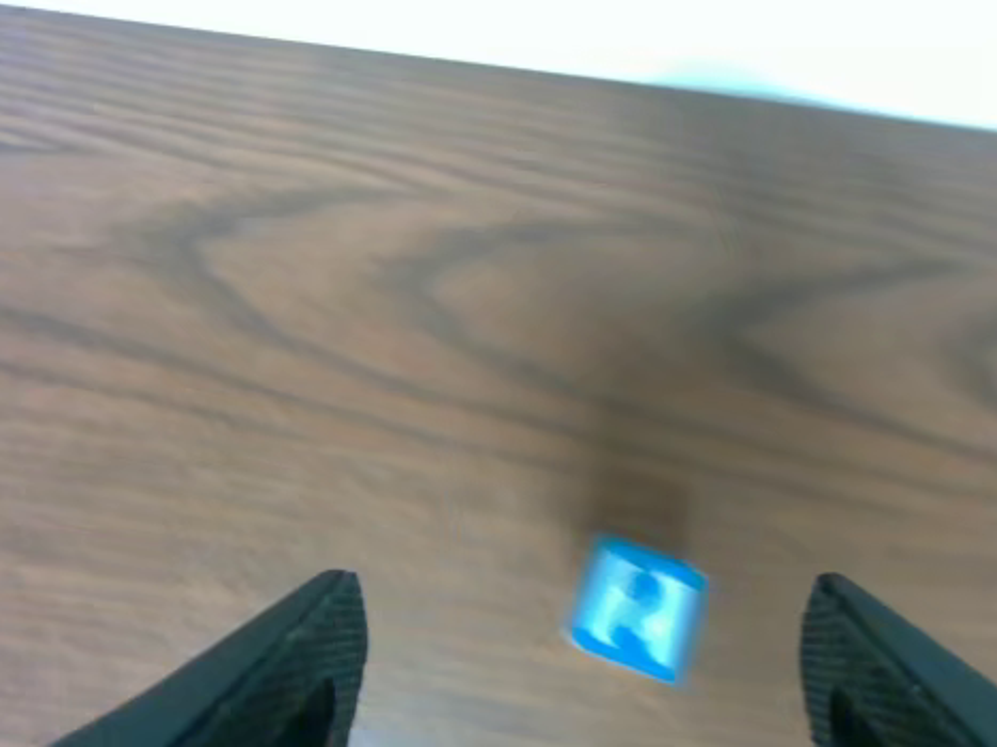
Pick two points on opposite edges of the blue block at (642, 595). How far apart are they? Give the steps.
True span ≈ 3.0 cm
Edges: (621, 662), (657, 553)
Apparent span = √((657 - 621)² + (662 - 553)²) = 115 px
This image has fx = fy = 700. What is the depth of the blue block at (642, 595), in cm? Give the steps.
Depth = focal length × true span / apparent span = 700 × 3.0 / 115 = 18.3 cm
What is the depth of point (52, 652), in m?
0.203
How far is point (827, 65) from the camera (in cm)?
27.3
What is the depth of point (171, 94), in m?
0.271
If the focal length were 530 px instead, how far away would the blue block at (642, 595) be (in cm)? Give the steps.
Depth = focal length × true span / apparent span = 530 × 3.0 / 115 = 13.8 cm
